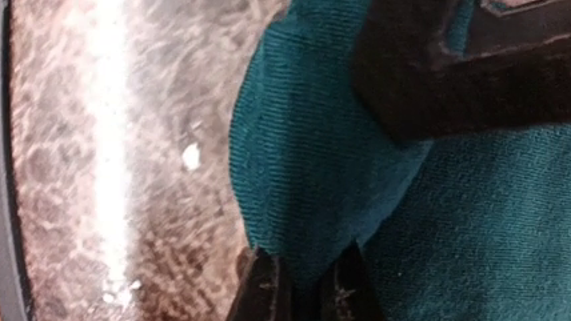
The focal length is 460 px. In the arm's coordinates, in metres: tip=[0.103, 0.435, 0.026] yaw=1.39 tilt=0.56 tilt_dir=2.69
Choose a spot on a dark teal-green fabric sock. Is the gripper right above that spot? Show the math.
Dark teal-green fabric sock: pixel (514, 232)
Going straight down, the gripper lands at: (306, 256)
Gap right in the image ~ 0.055 m
Gap up in the image ~ -0.006 m, ignoring height (the point only appears above the landing spot because of the viewpoint)
Image right, in the arm's axes = (cos(yaw), sin(yaw)) = (cos(1.39), sin(1.39)) = (0.180, 0.984)
Image up, in the arm's axes = (-sin(yaw), cos(yaw)) = (-0.984, 0.180)
Move = gap right * image right + gap up * image up = 0.055 * (0.180, 0.984) + (-0.006) * (-0.984, 0.180) = (0.016, 0.053) m
Goal = tip + move = (0.103, 0.435) + (0.016, 0.053) = (0.119, 0.488) m
Length of the move = sqrt(0.016**2 + 0.053**2) = 0.055 m
Lined up (within 0.02 m)? 0.055 >= 0.02, so no
